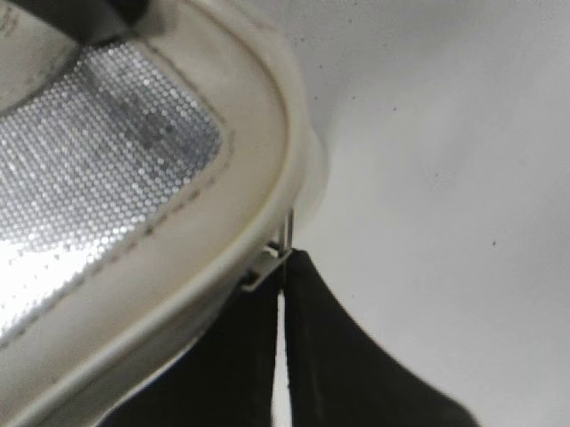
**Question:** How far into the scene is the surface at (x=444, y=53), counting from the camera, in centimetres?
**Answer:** The depth of the surface at (x=444, y=53) is 17.7 cm.

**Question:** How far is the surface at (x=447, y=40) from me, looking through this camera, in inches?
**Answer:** The camera is separated from the surface at (x=447, y=40) by 7.0 in.

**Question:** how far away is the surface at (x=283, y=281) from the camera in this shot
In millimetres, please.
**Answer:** The surface at (x=283, y=281) lies at roughly 104 mm from the camera.

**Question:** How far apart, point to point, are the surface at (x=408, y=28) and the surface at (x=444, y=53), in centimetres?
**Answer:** A straight line from the surface at (x=408, y=28) to the surface at (x=444, y=53) would be 1.8 cm long.

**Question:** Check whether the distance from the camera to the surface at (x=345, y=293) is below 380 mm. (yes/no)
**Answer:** yes

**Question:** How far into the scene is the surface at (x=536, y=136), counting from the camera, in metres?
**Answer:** The range from the camera to the surface at (x=536, y=136) is 0.169 m.

